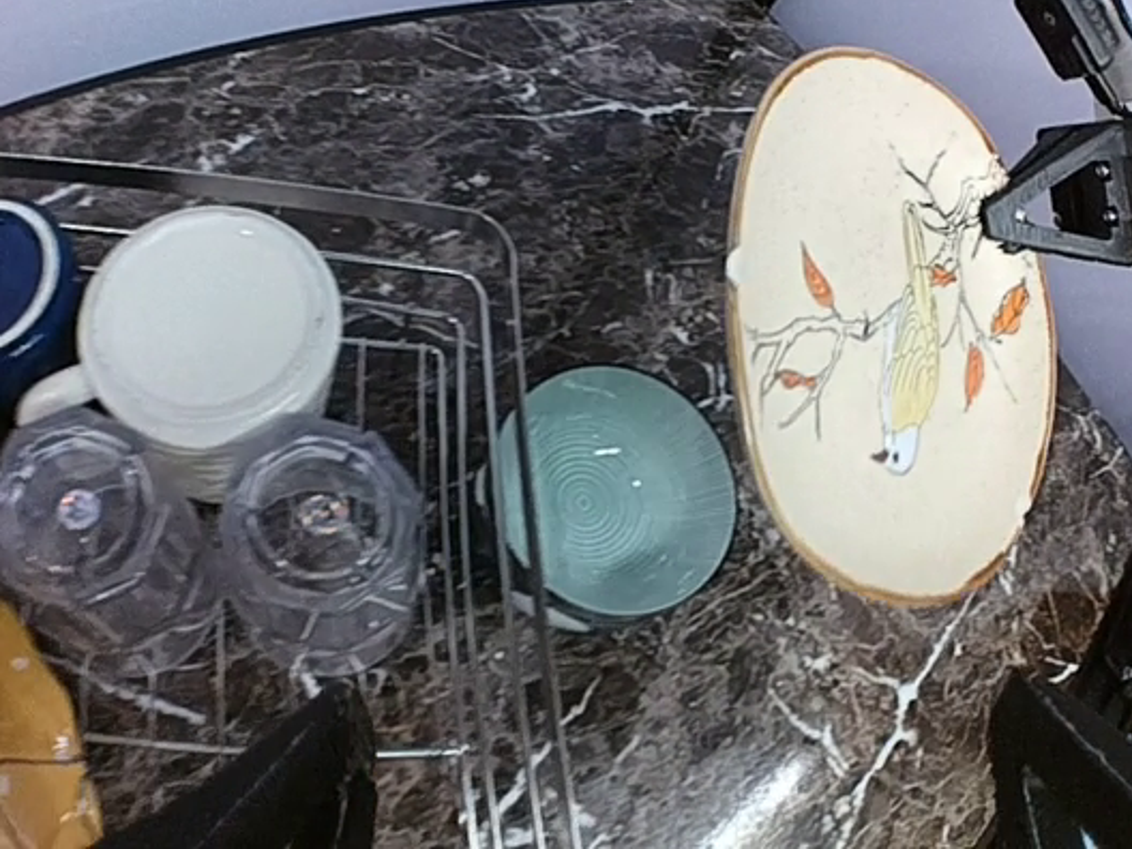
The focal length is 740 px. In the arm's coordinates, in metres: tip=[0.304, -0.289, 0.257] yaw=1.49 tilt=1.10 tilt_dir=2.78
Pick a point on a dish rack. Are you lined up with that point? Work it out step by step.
Dish rack: at (474, 768)
Going straight down, the gripper lands at: (416, 755)
Error right in the picture ≈ 0.026 m
Error up in the picture ≈ -0.003 m
Picture right, in the arm's axes = (cos(yaw), sin(yaw)) = (cos(1.49), sin(1.49)) = (0.081, 0.997)
Picture up, in the arm's axes = (-sin(yaw), cos(yaw)) = (-0.997, 0.081)
Move = error right × picture right + error up × picture up = 0.026 × (0.081, 0.997) + (-0.003) × (-0.997, 0.081) = (0.005, 0.026) m
Goal = tip + move = (0.304, -0.289) + (0.005, 0.026) = (0.309, -0.263) m
Length of the move = √(0.005² + 0.026²) = 0.026 m
Lined up (within 0.02 m)? 0.026 ≥ 0.02, so no
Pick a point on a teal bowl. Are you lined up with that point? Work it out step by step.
Teal bowl: at (627, 457)
Going straight down, the gripper lands at: (416, 755)
Error right in the picture ≈ 0.073 m
Error up in the picture ≈ 0.139 m
Picture right, in the arm's axes = (cos(yaw), sin(yaw)) = (cos(1.49), sin(1.49)) = (0.081, 0.997)
Picture up, in the arm's axes = (-sin(yaw), cos(yaw)) = (-0.997, 0.081)
Move = error right × picture right + error up × picture up = 0.073 × (0.081, 0.997) + 0.139 × (-0.997, 0.081) = (-0.133, 0.084) m
Goal = tip + move = (0.304, -0.289) + (-0.133, 0.084) = (0.171, -0.205) m
Length of the move = √((-0.133)² + 0.084²) = 0.157 m
Lined up (within 0.02 m)? 0.157 ≥ 0.02, so no
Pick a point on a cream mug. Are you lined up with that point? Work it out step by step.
Cream mug: at (211, 311)
Going straight down, the gripper lands at: (416, 755)
Error right in the picture ≈ -0.112 m
Error up in the picture ≈ 0.129 m
Picture right, in the arm's axes = (cos(yaw), sin(yaw)) = (cos(1.49), sin(1.49)) = (0.081, 0.997)
Picture up, in the arm's axes = (-sin(yaw), cos(yaw)) = (-0.997, 0.081)
Move = error right × picture right + error up × picture up = -0.112 × (0.081, 0.997) + 0.129 × (-0.997, 0.081) = (-0.138, -0.101) m
Goal = tip + move = (0.304, -0.289) + (-0.138, -0.101) = (0.166, -0.390) m
Length of the move = √((-0.138)² + (-0.101)²) = 0.171 m
Lined up (within 0.02 m)? 0.171 ≥ 0.02, so no
